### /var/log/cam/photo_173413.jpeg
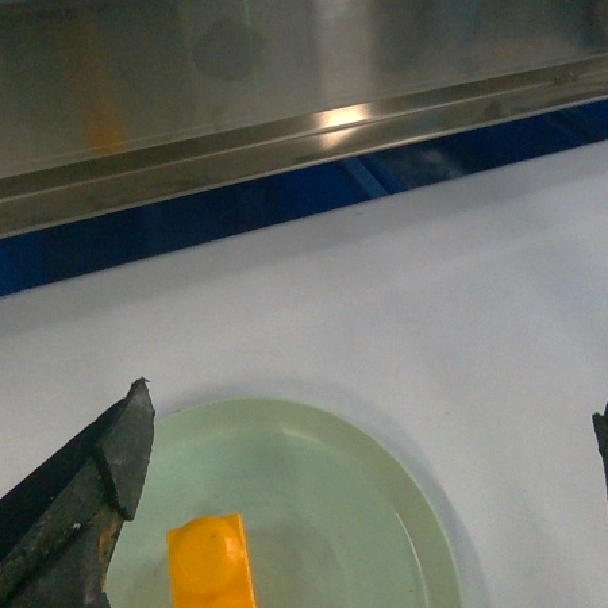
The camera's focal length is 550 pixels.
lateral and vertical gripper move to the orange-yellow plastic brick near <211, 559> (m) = left 0.048, down 0.107
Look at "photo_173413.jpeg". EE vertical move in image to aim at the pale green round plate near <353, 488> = down
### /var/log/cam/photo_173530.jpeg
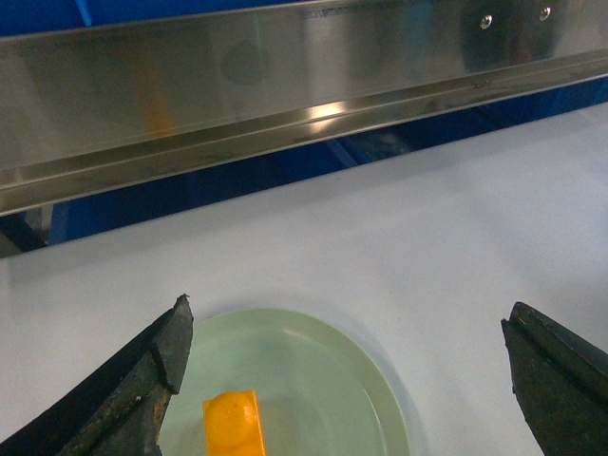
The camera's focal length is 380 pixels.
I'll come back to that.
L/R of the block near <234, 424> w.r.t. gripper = left
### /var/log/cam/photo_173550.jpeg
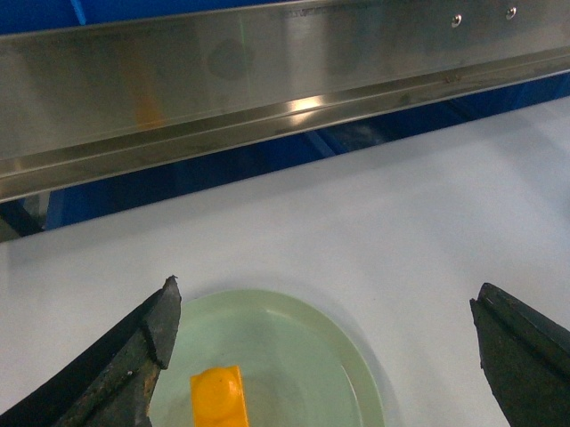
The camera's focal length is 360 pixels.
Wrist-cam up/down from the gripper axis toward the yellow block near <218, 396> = down
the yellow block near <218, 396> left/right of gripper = left
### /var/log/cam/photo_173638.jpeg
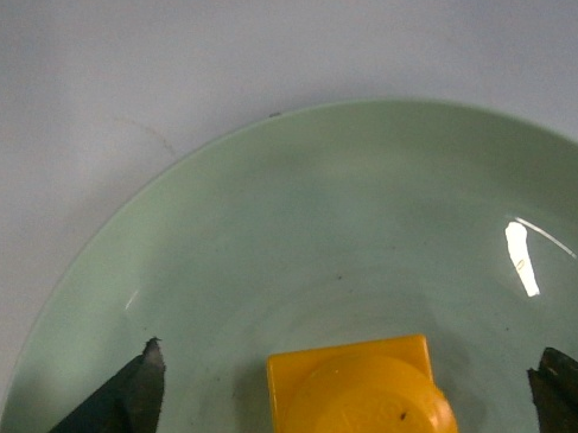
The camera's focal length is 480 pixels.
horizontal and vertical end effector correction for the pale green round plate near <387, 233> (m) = right 0.015, up 0.011
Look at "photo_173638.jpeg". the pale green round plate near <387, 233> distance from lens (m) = 0.131
